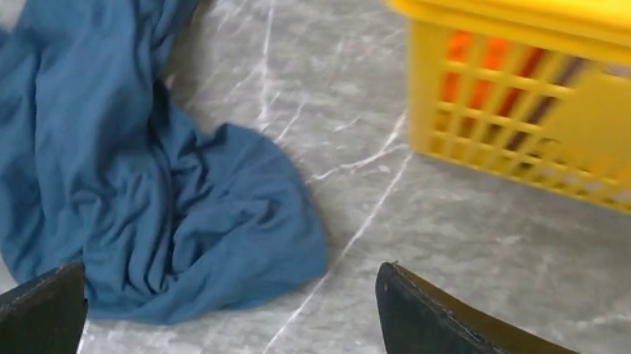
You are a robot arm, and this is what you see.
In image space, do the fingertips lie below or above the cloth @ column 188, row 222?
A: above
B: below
B
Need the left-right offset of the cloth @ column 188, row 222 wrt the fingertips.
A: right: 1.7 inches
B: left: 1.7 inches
B
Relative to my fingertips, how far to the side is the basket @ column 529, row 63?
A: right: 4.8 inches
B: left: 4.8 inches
A
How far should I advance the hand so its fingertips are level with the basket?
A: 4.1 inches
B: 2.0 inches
A
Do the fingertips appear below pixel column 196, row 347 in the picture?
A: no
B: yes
A
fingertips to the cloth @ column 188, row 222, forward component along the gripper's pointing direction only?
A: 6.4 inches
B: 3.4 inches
A
